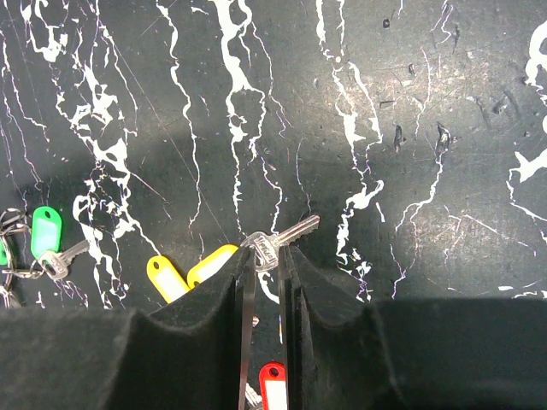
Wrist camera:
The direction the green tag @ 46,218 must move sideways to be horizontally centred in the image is right.
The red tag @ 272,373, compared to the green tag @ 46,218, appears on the right side in the image.
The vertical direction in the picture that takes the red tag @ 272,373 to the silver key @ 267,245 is up.
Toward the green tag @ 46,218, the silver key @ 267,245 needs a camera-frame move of 167 mm left, 15 mm up and 47 mm forward.
